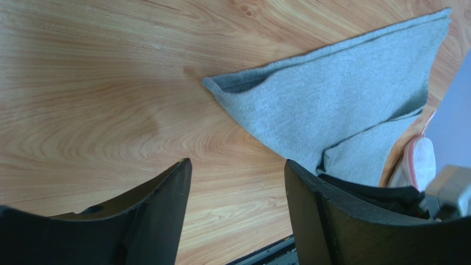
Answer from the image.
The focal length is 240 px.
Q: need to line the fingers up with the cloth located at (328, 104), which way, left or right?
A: right
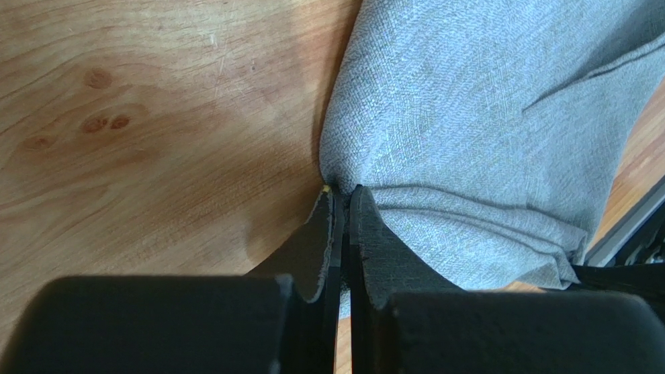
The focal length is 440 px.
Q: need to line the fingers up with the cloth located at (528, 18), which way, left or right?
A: right
